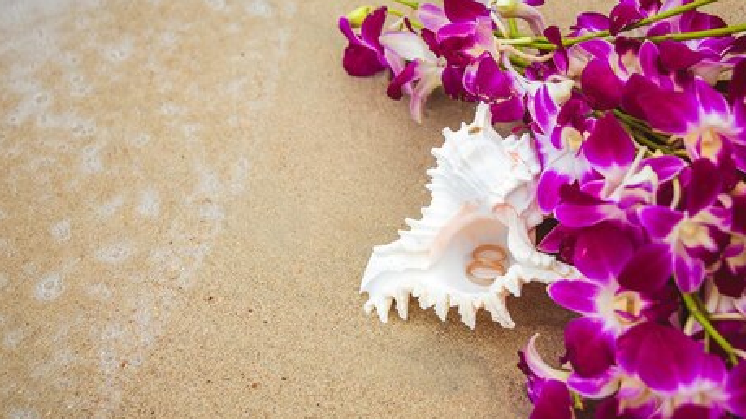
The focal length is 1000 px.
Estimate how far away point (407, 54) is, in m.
0.623
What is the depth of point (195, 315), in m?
0.627
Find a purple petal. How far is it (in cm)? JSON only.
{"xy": [660, 356], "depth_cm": 46.6}
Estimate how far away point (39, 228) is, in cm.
68.1
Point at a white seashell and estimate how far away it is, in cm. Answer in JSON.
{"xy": [467, 233], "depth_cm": 57.5}
